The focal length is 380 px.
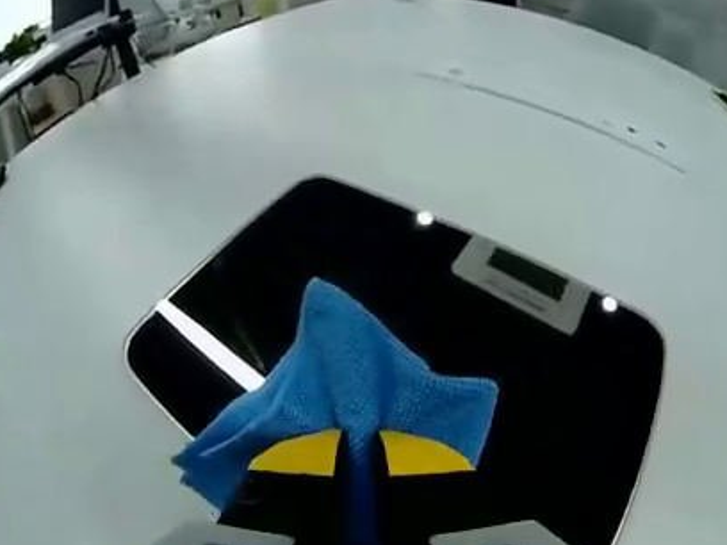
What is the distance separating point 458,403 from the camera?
12.4 centimetres

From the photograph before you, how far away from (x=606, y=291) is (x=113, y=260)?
31.1cm

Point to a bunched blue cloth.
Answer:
[339, 382]

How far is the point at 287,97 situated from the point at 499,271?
0.931ft

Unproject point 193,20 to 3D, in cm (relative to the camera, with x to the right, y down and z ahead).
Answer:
(-169.3, -257.3, 290.0)

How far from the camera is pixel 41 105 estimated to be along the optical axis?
2495 mm

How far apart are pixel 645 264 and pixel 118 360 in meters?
0.319

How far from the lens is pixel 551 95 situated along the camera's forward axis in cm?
34.8

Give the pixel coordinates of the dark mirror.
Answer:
(535, 364)

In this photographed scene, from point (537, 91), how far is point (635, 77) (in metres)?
0.294

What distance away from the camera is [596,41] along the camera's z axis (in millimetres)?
558

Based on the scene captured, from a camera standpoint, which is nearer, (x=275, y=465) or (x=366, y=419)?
(x=275, y=465)

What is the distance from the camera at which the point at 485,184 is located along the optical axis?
24.5 centimetres

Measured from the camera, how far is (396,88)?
1.159 feet

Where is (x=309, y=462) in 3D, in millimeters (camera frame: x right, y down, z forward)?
(-14, 52, 93)

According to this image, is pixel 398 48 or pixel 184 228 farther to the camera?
pixel 398 48

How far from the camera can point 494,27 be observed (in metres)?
0.550

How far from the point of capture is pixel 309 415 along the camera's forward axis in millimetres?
119

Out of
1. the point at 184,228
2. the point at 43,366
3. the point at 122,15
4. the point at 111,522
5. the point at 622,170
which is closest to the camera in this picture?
the point at 111,522
